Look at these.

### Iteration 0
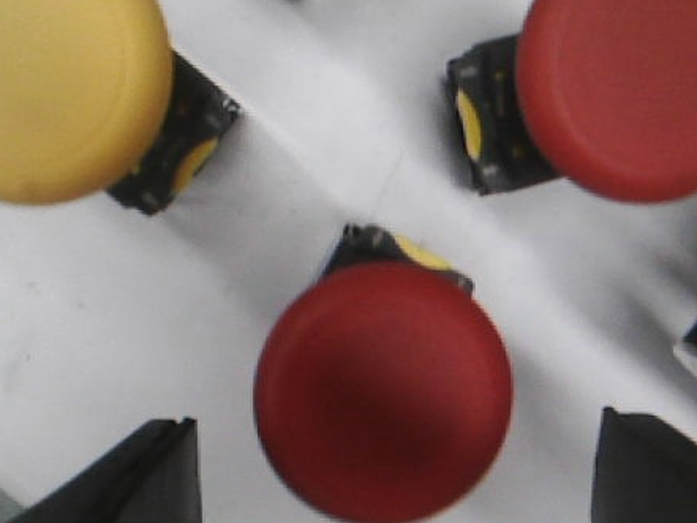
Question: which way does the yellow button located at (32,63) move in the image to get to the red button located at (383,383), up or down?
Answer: down


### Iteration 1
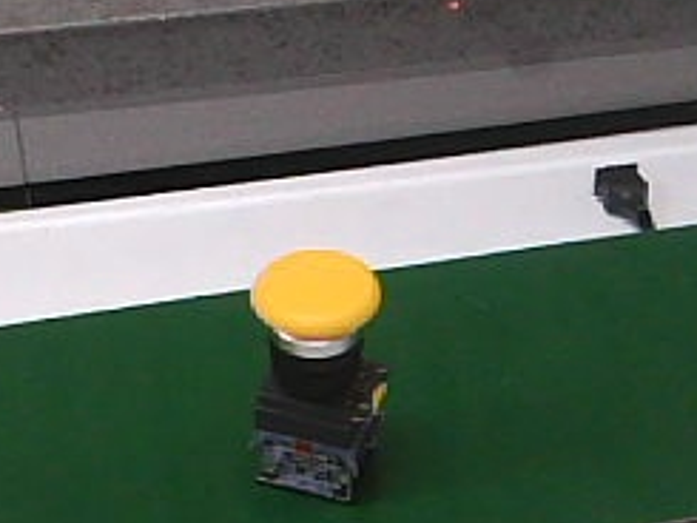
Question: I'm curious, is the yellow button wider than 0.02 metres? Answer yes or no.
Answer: yes

